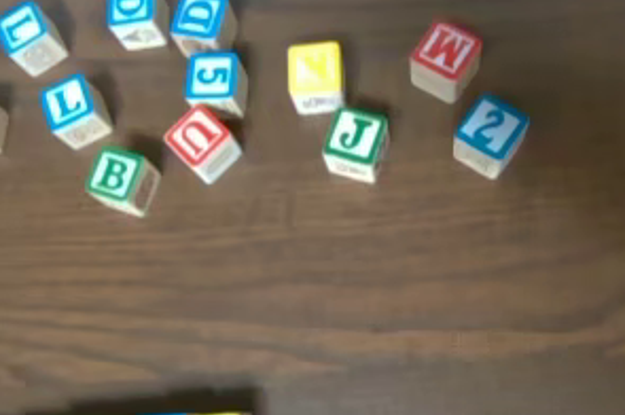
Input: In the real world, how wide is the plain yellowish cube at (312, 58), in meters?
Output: I'd say 0.031 meters.
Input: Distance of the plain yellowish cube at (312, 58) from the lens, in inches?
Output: The camera is 15.7 inches from the plain yellowish cube at (312, 58).
